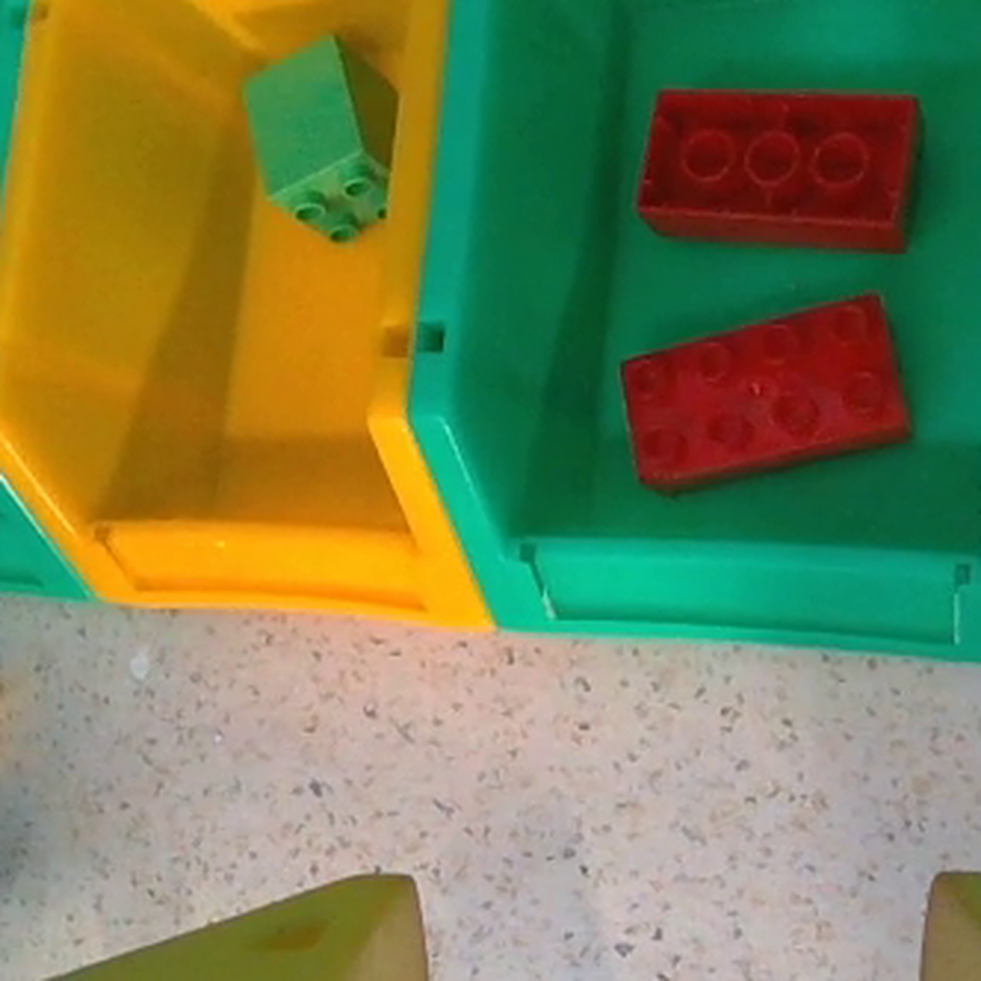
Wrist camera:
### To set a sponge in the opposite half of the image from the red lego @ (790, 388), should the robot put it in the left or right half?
left

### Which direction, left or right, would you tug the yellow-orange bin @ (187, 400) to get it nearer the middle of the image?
right

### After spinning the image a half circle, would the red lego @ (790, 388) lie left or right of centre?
left

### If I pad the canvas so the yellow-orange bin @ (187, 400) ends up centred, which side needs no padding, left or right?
right

